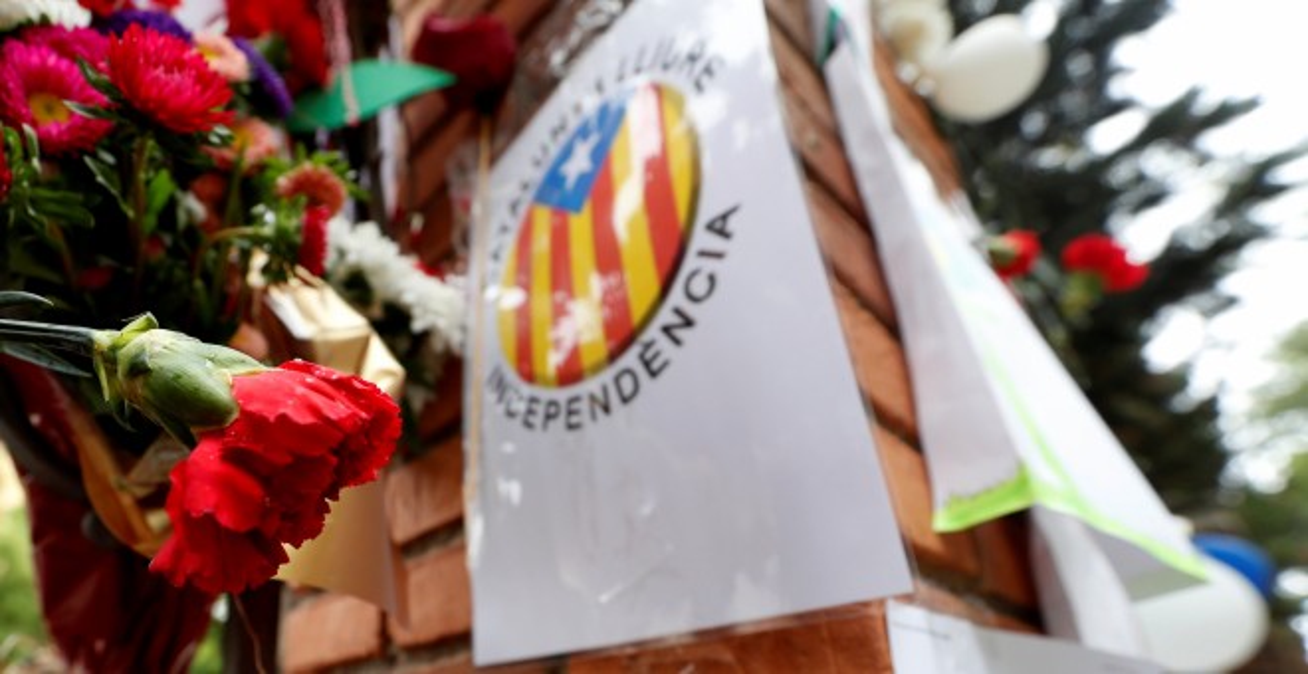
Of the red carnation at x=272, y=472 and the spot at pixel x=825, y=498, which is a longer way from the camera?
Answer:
The spot at pixel x=825, y=498
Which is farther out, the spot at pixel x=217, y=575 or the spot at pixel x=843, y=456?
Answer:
The spot at pixel x=843, y=456
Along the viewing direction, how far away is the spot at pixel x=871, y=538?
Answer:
0.335 m
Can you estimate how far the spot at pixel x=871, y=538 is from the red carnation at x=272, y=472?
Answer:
0.192 m
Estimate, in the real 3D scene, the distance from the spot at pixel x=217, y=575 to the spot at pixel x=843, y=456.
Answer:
0.202 m
